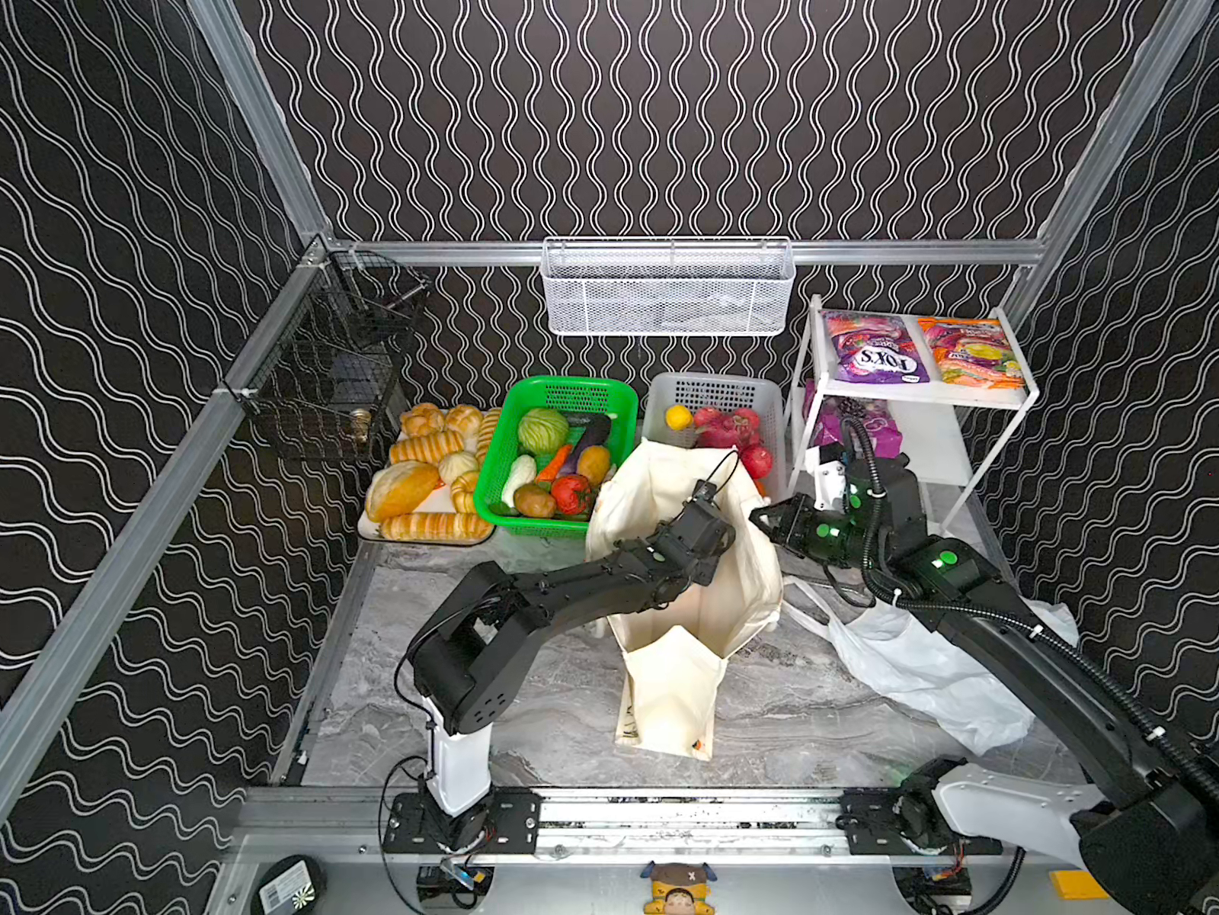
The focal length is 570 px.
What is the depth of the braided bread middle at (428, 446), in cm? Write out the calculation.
Edge pixels: (391, 453), (464, 440)
Physical size ≈ 14.1 cm
Size in pixels = sqrt((464 - 391)^2 + (453 - 440)^2) = 74 px
Depth = focal length * physical size / size in pixels = 570 * 14.1 / 74 = 108.6 cm
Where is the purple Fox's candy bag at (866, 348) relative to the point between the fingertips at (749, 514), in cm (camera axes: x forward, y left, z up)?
4.8, -17.5, 23.3
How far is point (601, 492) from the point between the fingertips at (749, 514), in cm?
20.0
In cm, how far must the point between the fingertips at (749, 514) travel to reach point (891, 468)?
22.0
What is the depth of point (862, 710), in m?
0.860
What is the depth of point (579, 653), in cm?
91.6
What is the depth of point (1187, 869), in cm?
39.3
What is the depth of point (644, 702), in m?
0.748
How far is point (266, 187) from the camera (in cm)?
82.2
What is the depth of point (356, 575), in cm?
105.6
